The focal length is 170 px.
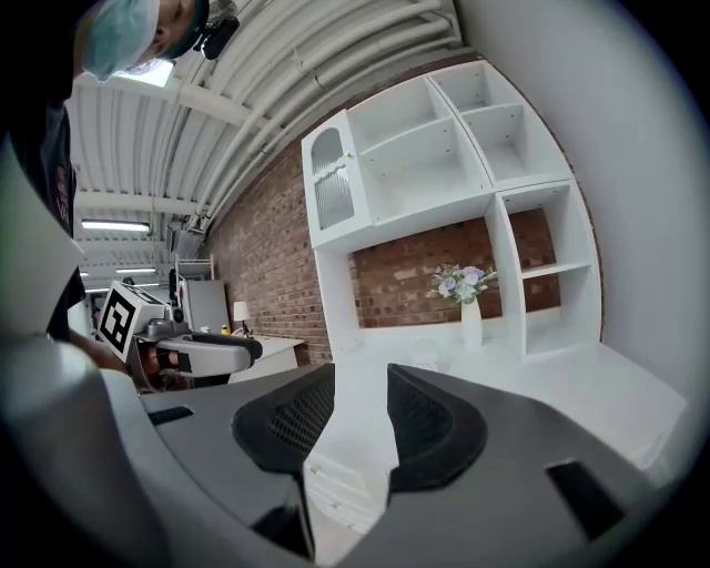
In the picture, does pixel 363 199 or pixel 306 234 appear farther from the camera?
pixel 306 234

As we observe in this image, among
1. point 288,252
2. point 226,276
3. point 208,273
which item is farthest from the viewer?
point 208,273

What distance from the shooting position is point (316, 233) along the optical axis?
0.70 metres

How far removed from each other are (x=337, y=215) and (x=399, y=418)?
2.208ft

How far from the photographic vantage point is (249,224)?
169.3 centimetres

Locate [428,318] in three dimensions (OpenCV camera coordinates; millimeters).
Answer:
(366, 181, 793)

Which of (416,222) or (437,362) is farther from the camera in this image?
(416,222)

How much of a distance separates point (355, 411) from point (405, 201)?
85.2 cm

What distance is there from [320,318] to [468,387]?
116.0 centimetres

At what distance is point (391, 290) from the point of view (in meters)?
0.89

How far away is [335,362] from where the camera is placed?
2.315 ft

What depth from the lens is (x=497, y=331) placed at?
56.2 centimetres

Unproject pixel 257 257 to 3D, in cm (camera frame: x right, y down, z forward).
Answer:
(-102.4, -26.4, 158.5)

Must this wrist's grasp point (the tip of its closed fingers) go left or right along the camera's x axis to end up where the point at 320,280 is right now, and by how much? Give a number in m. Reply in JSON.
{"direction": "left", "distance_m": 0.153}

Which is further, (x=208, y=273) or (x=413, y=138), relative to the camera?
(x=208, y=273)

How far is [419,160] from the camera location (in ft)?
2.11

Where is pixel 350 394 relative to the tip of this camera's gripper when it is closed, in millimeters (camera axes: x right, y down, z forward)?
(-12, 281, 340)

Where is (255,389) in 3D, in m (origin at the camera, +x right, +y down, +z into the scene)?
(-0.042, 0.045, 0.057)

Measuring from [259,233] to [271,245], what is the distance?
0.985 feet

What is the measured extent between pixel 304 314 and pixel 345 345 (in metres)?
0.58

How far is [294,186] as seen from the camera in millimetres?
1252

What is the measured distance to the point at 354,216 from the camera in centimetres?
59.9

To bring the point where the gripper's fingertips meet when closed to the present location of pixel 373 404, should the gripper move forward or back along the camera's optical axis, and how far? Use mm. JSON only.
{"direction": "forward", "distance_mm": 277}

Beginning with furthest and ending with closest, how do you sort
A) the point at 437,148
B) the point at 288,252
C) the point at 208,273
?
the point at 208,273 → the point at 288,252 → the point at 437,148

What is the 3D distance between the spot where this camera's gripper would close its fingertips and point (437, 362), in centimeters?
56.2

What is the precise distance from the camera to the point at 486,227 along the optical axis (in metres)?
0.63

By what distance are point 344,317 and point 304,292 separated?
543 millimetres
